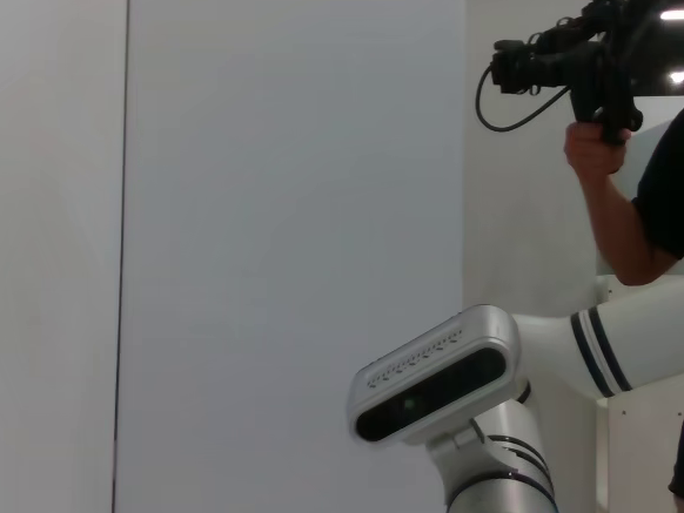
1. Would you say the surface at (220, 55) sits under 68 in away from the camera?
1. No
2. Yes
2.
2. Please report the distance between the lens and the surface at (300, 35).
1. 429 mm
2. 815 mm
2.
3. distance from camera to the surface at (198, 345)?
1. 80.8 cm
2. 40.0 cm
1.
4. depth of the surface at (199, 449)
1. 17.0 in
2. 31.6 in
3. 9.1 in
2.
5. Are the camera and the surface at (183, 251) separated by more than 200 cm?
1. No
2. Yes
1.
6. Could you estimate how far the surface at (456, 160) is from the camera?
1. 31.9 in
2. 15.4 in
1.
